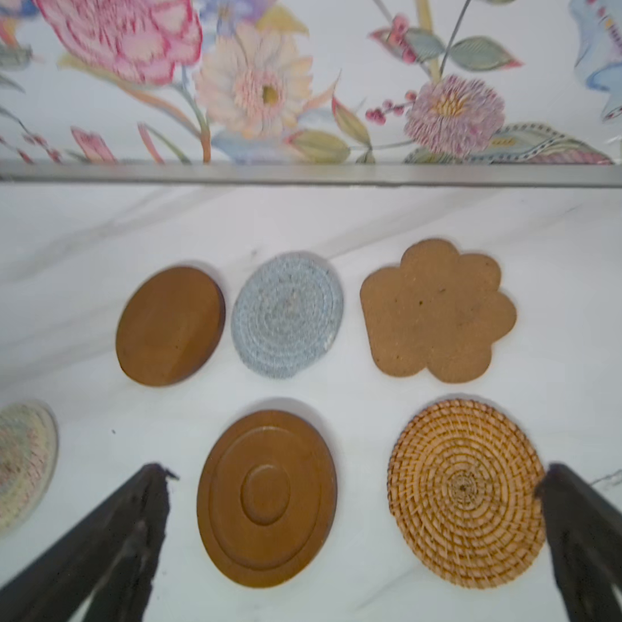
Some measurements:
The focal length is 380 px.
Which direction must the tan flower coaster at pixel 438,313 be moved, horizontally, to be centred in the photograph?
Left
Relative to the rattan coaster at pixel 464,470, is the tan flower coaster at pixel 438,313 up or down in the image?
Up
Quick check: is the rattan coaster at pixel 464,470 too wide for fingers that open to 20 centimeters?
No
